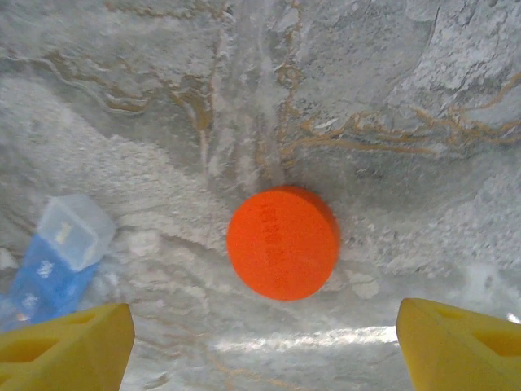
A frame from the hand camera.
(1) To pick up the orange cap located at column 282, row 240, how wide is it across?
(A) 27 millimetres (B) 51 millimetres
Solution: (B) 51 millimetres
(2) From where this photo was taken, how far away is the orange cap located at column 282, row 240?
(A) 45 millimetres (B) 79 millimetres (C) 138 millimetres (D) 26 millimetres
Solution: (C) 138 millimetres
